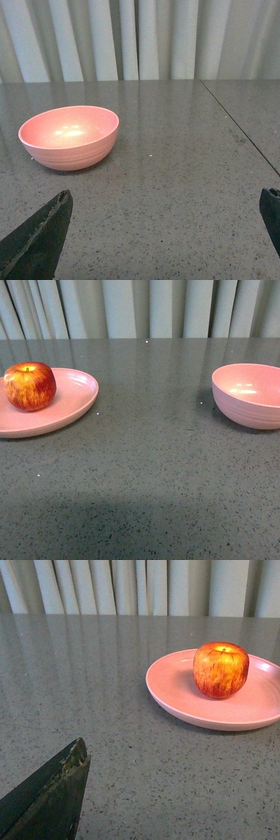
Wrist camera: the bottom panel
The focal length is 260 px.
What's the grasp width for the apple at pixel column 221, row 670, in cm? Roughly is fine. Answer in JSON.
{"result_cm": 7}
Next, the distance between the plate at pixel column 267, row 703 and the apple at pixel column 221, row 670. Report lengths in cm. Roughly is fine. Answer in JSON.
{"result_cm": 8}
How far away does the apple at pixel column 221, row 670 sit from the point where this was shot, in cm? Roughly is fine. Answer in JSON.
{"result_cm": 30}
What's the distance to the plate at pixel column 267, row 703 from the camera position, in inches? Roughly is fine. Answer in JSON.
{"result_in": 13}
